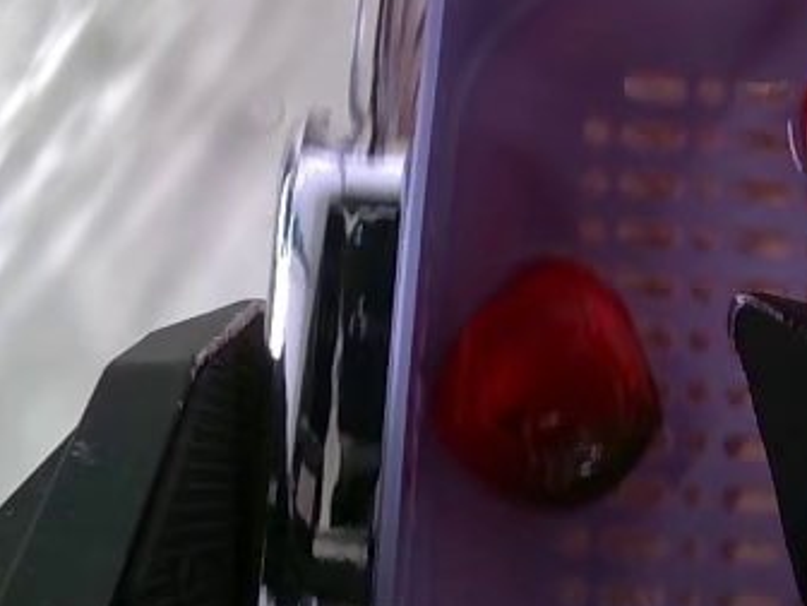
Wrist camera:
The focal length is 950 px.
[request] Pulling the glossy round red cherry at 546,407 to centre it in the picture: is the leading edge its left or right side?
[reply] left
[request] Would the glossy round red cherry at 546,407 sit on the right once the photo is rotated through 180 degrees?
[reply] no
